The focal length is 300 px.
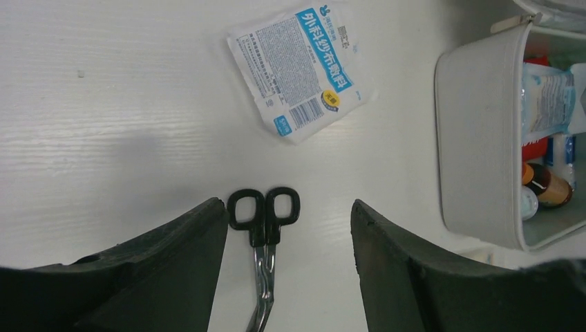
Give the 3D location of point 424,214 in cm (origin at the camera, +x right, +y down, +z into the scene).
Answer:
(14.4, 5.0, 33.8)

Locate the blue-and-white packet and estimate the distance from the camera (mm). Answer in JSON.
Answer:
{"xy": [300, 69], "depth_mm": 240}

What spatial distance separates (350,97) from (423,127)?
0.118m

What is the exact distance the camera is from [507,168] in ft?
0.907

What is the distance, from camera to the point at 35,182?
7.04 inches

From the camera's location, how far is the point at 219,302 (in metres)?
0.235

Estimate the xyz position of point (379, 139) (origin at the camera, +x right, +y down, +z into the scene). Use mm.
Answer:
(82, -30, 302)

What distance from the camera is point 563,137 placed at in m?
0.407

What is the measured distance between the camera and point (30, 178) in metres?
0.178

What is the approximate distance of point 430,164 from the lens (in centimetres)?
33.8

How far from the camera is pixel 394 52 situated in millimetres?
306

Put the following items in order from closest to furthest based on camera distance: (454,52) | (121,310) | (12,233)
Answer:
(121,310)
(12,233)
(454,52)

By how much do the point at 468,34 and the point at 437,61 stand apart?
0.069m

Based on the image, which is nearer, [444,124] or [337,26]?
[337,26]

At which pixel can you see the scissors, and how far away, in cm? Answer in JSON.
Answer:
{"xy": [262, 214], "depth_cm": 24.5}

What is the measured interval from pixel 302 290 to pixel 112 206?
0.168m

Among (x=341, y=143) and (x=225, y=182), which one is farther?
(x=341, y=143)

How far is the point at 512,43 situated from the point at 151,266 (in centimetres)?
32.7

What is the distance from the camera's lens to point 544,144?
1.341 feet
